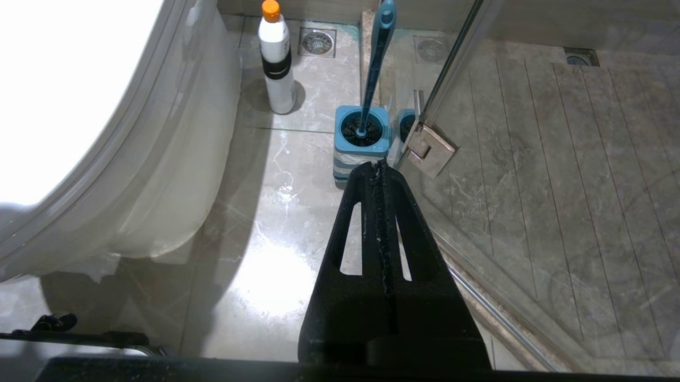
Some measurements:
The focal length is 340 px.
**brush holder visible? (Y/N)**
Y

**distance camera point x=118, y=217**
About 41.7 cm

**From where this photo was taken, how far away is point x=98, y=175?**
About 32.3 cm

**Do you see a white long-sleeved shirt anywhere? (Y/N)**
N

